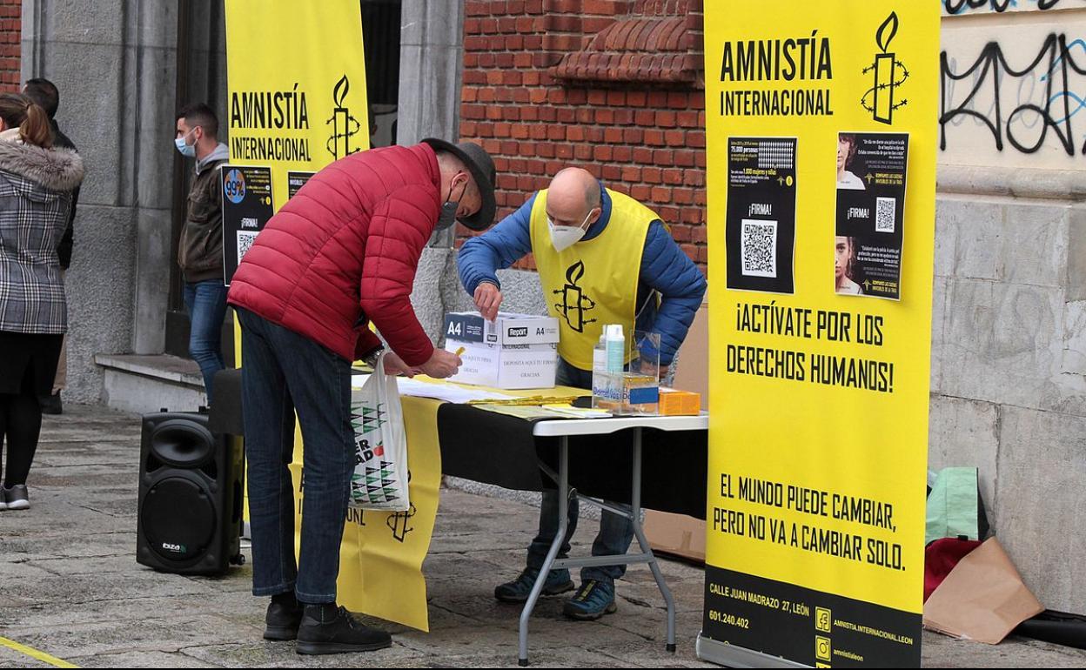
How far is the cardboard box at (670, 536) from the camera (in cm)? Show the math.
Opposite edges: (643, 529), (705, 541)
Actual size ≈ 28.4 cm
Size in the image = √((705 - 643)² + (541 - 529)²) = 63 px
Focal length ≈ 1720 px
Distance = focal length · actual size / size in the image = 1720 · 28.4 / 63 = 775.4 cm
